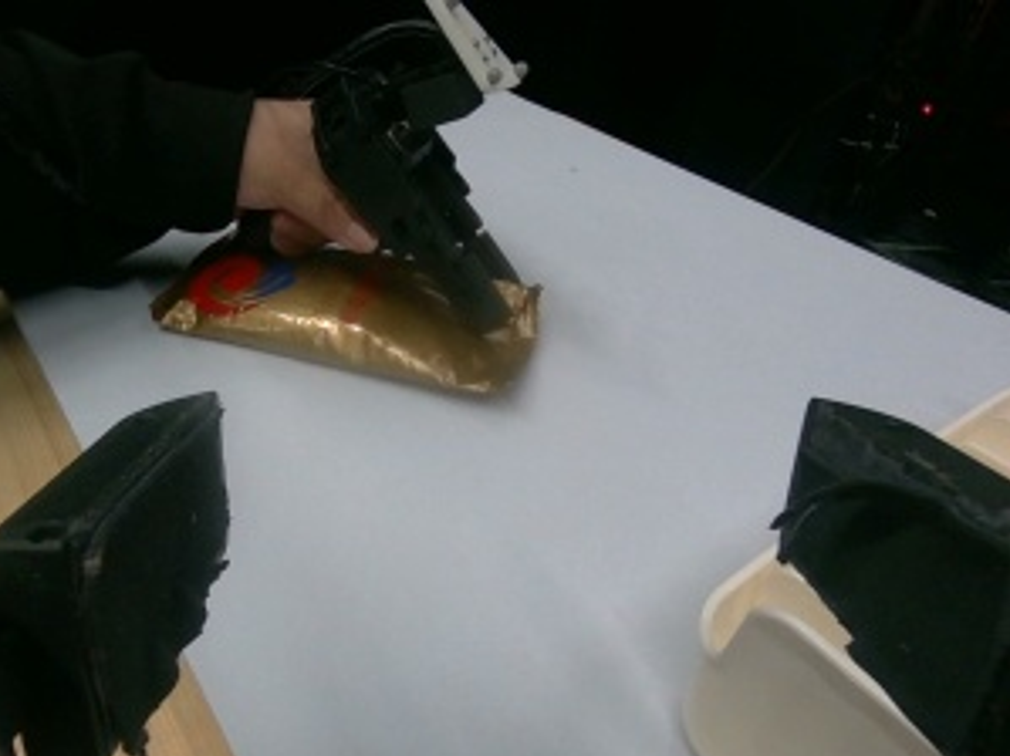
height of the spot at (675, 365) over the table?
It's 0.0 centimetres up.
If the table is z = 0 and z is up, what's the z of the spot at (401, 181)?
Its height is 9.4 centimetres.
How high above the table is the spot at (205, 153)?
Its height is 8.6 centimetres.
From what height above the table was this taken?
It's 22.9 centimetres up.
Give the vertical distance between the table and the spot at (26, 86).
Its height is 11.8 centimetres.
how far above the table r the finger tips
I'd estimate 15.2 centimetres.
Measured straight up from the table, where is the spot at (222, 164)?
Its height is 8.1 centimetres.
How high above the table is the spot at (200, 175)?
It's 7.6 centimetres up.
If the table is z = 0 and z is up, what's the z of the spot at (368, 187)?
Its height is 9.0 centimetres.
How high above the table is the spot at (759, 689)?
It's 6.0 centimetres up.
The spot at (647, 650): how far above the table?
Its height is 0.0 centimetres.
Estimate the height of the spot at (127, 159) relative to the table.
Its height is 8.5 centimetres.
